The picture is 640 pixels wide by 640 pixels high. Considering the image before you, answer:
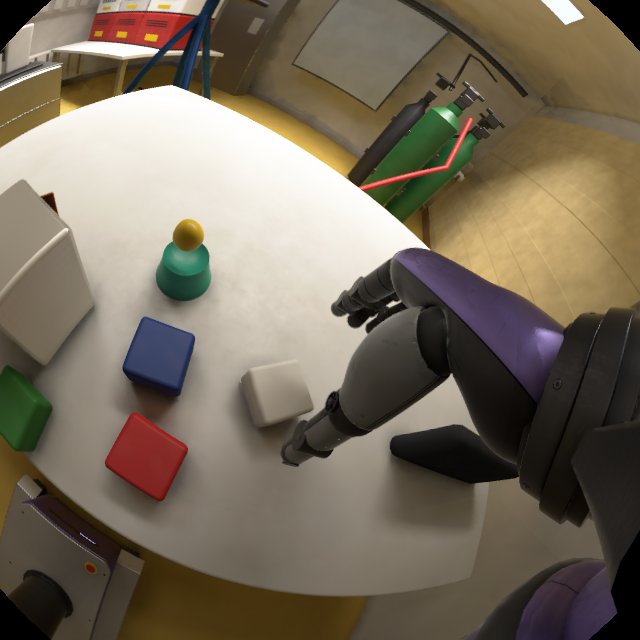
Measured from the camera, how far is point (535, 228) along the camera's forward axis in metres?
1.313

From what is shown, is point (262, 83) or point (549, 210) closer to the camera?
point (549, 210)

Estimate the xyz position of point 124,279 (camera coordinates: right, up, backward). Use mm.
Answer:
(-351, 73, -353)

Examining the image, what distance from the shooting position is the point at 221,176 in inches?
23.40

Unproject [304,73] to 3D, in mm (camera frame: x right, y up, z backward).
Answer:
(-243, 3871, -2595)

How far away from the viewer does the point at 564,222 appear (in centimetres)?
104.8

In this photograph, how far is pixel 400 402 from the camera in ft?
0.436

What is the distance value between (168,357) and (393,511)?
0.524 meters

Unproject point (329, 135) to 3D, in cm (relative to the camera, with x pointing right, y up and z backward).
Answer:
(15.2, 295.2, -327.8)

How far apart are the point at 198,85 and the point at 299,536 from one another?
4929 mm

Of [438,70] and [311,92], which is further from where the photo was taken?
[311,92]

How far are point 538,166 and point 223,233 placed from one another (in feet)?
9.383

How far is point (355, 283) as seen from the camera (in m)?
0.285

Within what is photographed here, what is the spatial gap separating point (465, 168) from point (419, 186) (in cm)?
144.9

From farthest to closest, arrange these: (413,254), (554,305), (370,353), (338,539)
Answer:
(554,305) > (338,539) > (413,254) > (370,353)

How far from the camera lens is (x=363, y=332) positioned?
599 mm

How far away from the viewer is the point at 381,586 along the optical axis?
30.6 centimetres

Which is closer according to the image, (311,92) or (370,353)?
(370,353)

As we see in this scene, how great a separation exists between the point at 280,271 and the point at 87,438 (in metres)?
0.496

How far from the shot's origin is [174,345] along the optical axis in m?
0.309

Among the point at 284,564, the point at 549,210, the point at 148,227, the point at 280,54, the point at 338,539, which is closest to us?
the point at 284,564

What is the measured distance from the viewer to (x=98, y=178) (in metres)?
0.380

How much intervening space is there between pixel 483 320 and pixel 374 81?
13.073 feet
